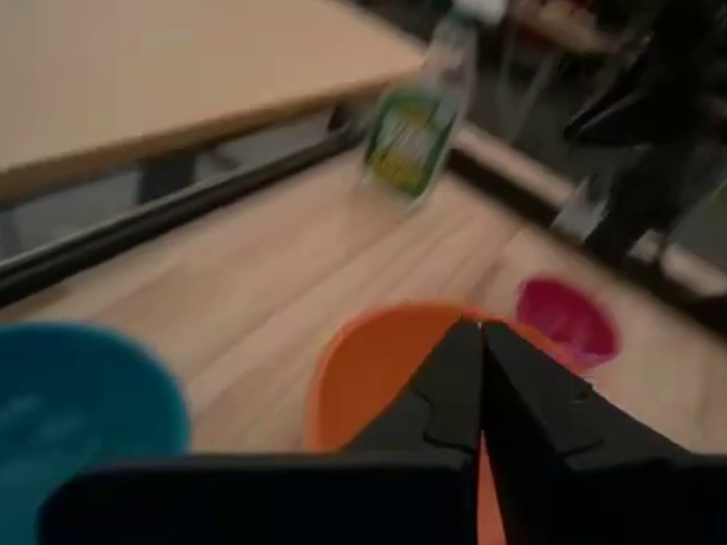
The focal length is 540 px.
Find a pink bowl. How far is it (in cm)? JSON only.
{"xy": [560, 313], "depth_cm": 58.3}
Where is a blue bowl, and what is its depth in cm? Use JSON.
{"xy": [37, 400], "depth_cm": 32.0}
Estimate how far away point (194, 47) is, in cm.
72.0
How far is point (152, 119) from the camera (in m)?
0.560
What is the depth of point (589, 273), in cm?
73.0
